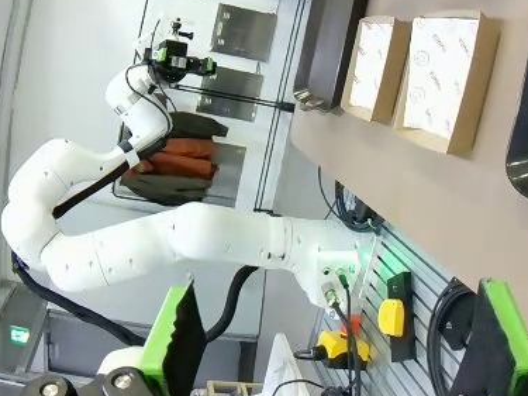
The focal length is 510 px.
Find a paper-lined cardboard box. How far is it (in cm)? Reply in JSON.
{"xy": [382, 40], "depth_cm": 70.0}
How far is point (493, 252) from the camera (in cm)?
44.2
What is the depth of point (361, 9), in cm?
83.8
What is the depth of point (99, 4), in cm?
388.7
